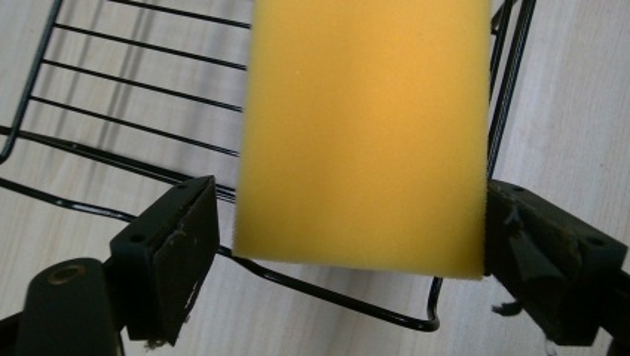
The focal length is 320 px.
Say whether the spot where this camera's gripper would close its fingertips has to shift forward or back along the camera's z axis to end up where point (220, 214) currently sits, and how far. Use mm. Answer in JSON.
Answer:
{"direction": "forward", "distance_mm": 53}

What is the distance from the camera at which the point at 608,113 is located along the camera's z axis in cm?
14.3

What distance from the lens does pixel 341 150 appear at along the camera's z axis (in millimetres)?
84

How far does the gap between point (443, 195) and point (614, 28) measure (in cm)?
14.1

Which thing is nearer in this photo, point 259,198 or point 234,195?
point 259,198

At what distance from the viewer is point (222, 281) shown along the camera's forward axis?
0.162m

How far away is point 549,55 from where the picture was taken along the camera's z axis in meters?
0.149

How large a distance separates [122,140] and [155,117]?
0.022 meters

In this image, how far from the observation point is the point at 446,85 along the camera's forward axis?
0.084 m

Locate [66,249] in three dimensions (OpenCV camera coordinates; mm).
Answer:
(-137, 39, 176)

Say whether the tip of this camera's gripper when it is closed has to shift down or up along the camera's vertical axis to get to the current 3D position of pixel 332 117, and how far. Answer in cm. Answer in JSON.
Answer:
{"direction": "up", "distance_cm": 2.3}

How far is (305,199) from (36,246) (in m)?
0.183

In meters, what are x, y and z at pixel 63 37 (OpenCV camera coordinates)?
(-0.149, -0.083, 0.189)

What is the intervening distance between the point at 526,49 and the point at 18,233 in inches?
11.17

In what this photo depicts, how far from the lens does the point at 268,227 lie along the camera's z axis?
84mm

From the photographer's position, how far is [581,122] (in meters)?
0.145

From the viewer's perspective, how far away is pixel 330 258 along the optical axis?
3.25 inches

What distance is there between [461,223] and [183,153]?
14.2cm

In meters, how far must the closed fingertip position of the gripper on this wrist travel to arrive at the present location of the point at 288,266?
0.062

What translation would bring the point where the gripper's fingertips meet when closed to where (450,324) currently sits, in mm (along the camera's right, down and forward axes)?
(52, 59, 32)

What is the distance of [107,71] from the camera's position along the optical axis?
0.183 m

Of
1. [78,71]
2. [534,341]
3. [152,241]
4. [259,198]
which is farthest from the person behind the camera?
[78,71]

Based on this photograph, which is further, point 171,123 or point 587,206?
point 171,123

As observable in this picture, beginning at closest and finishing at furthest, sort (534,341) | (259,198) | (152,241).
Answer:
(152,241) → (259,198) → (534,341)

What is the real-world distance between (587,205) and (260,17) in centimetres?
15.6

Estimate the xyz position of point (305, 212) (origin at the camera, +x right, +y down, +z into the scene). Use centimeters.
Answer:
(-0.3, 0.9, 8.3)
